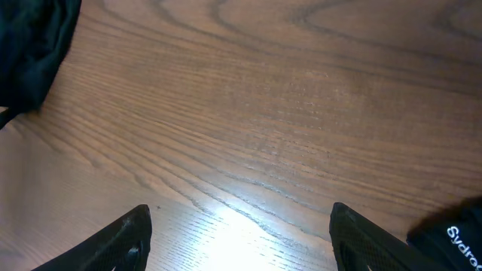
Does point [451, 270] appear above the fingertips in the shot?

No.

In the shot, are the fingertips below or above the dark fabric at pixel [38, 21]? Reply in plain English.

The fingertips appear below the dark fabric at pixel [38, 21] in the shot.

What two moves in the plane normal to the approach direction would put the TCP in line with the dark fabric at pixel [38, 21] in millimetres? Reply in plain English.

Jog 299 millimetres to the left and 75 millimetres up.

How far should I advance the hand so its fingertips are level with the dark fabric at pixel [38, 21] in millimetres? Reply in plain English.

321 millimetres along the approach axis.

